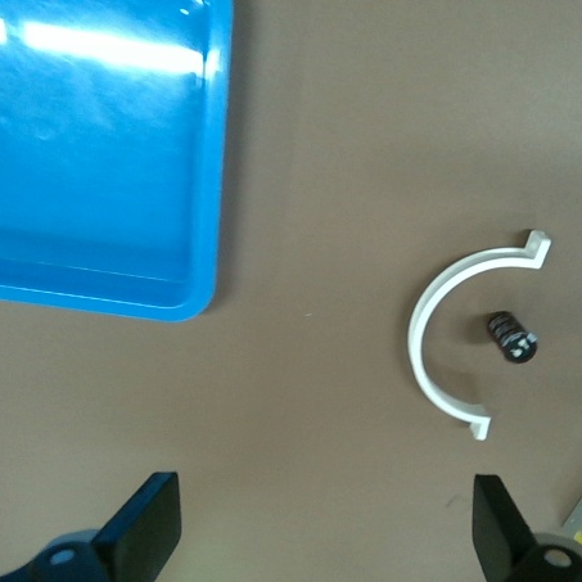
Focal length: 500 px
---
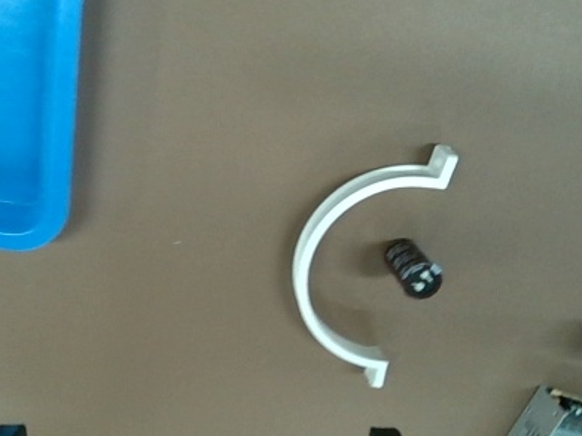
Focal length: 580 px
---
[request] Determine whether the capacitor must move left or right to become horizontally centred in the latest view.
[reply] Left.
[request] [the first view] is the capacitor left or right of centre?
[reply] Right.
